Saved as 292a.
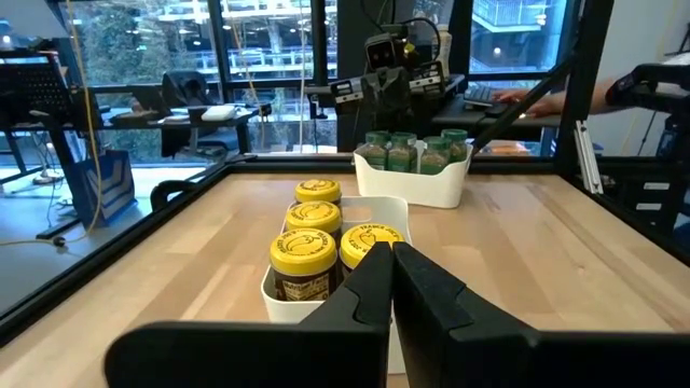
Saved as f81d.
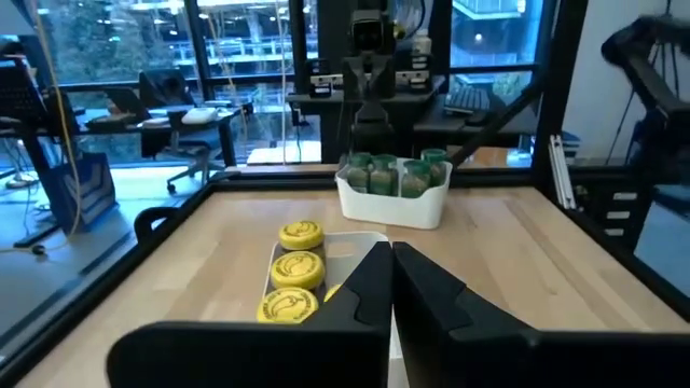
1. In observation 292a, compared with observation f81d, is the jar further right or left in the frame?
left
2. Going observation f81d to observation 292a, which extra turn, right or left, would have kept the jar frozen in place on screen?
left
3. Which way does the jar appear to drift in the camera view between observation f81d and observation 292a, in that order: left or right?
left
